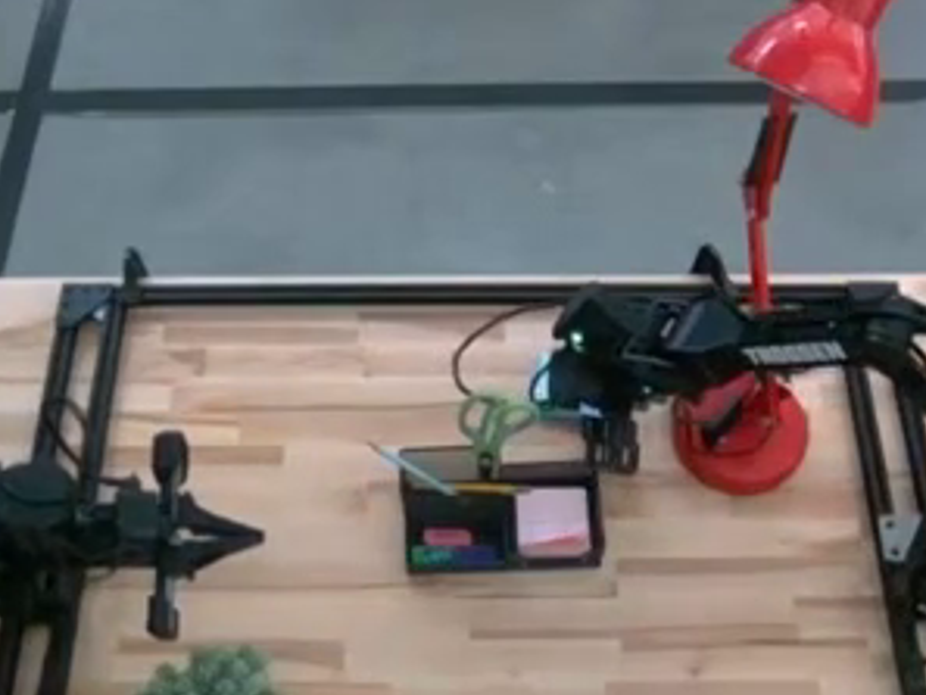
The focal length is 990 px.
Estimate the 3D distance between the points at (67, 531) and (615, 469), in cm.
53.2
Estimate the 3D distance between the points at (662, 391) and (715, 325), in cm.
10.0
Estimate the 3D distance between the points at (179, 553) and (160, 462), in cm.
8.4
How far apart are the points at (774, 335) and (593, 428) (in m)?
0.291
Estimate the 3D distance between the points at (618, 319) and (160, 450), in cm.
43.6
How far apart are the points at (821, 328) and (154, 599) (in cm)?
59.5
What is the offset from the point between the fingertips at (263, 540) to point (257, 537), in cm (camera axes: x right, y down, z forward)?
-0.4, -0.4, -0.7
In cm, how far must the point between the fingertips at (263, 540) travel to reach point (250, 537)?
1.4
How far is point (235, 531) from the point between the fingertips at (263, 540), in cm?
2.8
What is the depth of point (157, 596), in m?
0.860
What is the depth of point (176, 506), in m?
0.908
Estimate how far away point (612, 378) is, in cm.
99.0
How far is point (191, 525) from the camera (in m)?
0.893
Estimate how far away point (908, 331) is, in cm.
73.2
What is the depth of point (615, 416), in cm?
104.1
